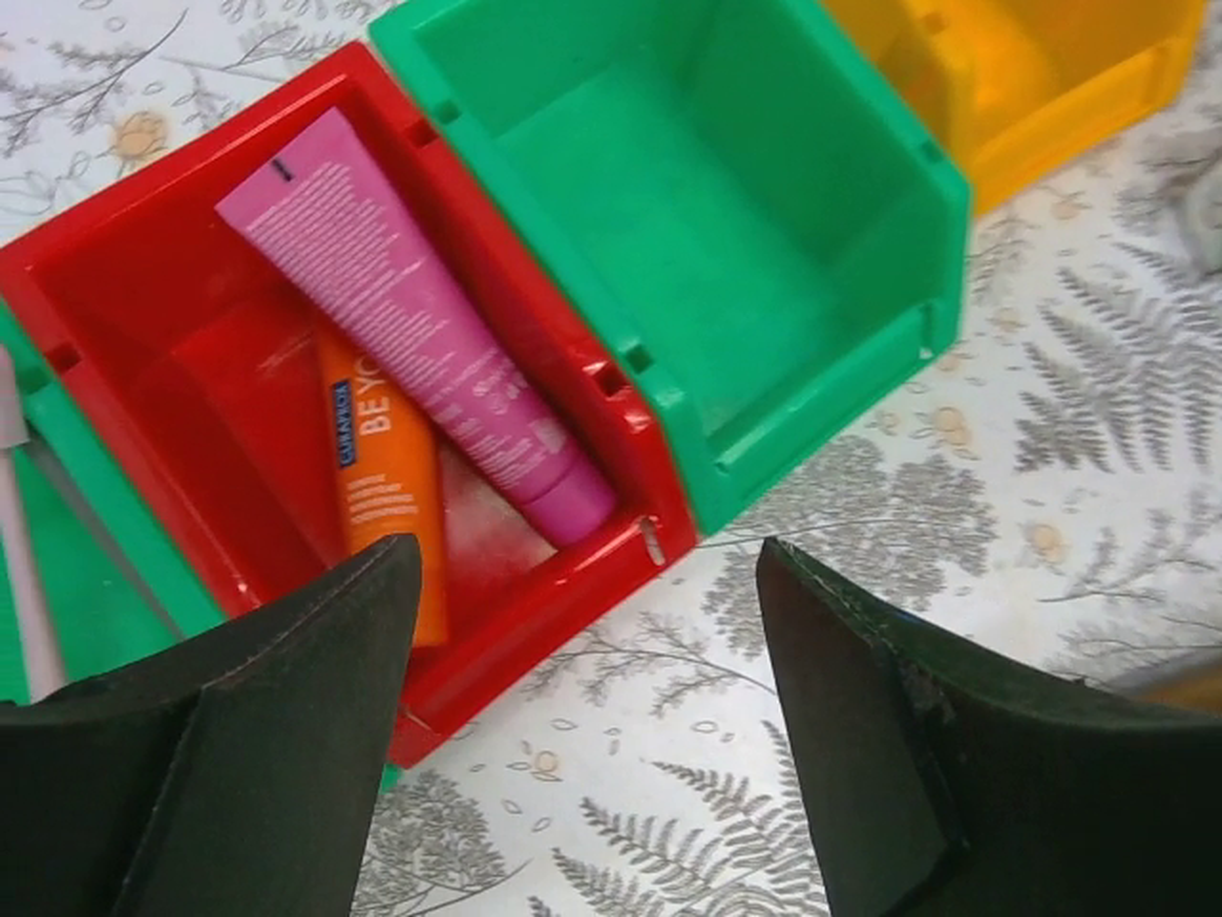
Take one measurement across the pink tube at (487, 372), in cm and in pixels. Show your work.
True size ≈ 14.5 cm
Edges: (275, 159), (613, 498)
Size in pixels = √((613 − 275)² + (498 − 159)²) = 479 px
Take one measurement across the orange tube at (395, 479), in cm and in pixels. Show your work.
True size ≈ 3.1 cm
Edges: (339, 488), (437, 474)
Size in pixels = √((437 − 339)² + (488 − 474)²) = 99 px
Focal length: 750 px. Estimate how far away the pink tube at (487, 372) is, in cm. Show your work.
Distance from the camera = focal length × true size ÷ size in pixels = 750 × 14.5 ÷ 479 = 22.7 cm
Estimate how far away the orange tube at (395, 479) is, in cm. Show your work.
Distance from the camera = focal length × true size ÷ size in pixels = 750 × 3.1 ÷ 99 = 23.5 cm
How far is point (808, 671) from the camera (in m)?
0.115
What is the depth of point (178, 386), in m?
0.246
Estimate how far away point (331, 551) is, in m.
0.265
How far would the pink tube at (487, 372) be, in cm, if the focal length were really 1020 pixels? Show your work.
Distance from the camera = focal length × true size ÷ size in pixels = 1020 × 14.5 ÷ 479 = 30.9 cm
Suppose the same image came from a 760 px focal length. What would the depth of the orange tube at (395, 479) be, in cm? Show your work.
Distance from the camera = focal length × true size ÷ size in pixels = 760 × 3.1 ÷ 99 = 23.8 cm
